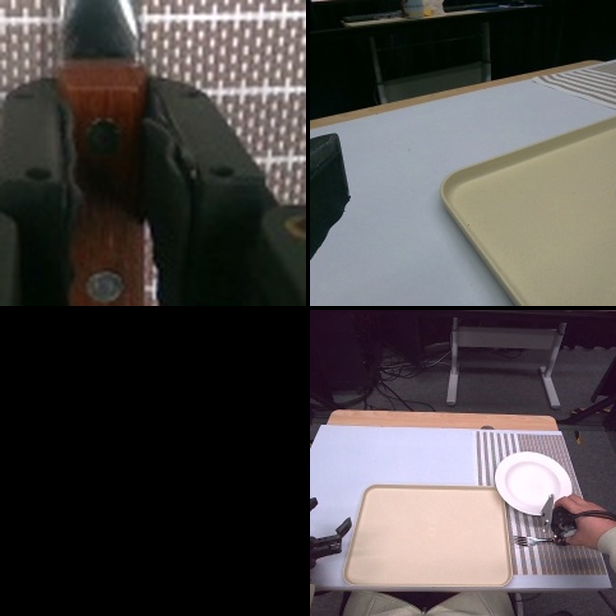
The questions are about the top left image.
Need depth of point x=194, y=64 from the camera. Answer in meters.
Depth: 0.109 meters.
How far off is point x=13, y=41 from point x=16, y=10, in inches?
That's roughly 0.2 inches.
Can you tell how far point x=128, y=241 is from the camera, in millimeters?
94 millimeters or so.
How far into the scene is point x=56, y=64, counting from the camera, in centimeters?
Looks like 9.1 centimeters.
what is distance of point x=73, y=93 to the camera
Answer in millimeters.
It's 85 millimeters away.
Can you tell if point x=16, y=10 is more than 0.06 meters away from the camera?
yes
